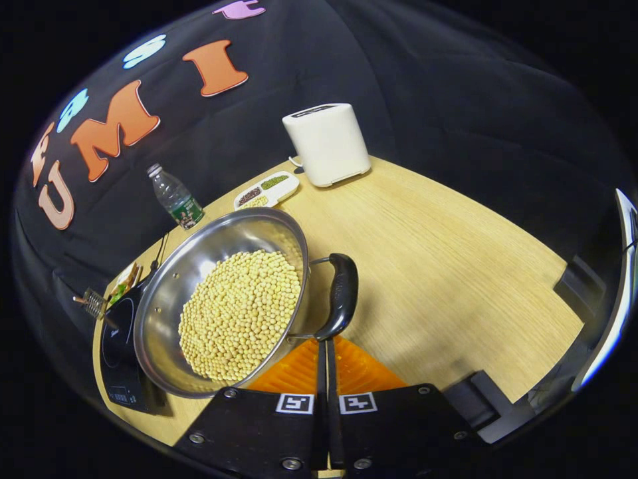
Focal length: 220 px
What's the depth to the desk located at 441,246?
19.9 centimeters.
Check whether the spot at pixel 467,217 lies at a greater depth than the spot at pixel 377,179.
No.
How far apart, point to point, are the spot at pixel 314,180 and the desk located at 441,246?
24.2 centimeters.
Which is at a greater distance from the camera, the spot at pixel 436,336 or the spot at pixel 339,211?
The spot at pixel 339,211.
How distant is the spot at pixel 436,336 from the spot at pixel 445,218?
15.8 centimeters.
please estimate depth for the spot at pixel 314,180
35.5 centimeters.
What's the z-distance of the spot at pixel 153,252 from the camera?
49.8 centimeters.
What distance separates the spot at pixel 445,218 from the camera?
22.3 centimeters.
